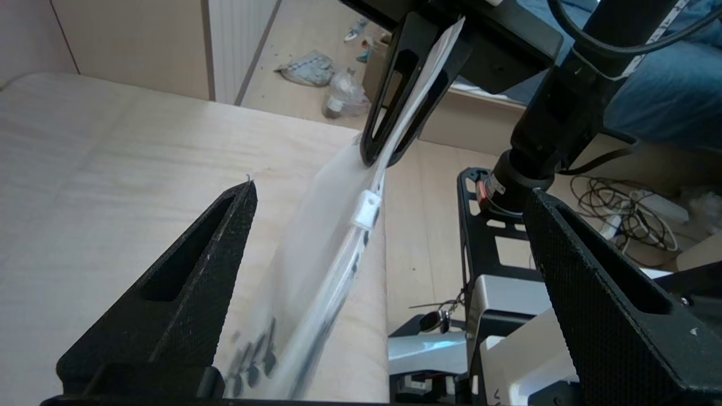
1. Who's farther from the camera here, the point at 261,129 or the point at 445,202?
point at 445,202
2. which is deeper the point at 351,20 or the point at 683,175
point at 351,20
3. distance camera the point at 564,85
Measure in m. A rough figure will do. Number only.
0.4
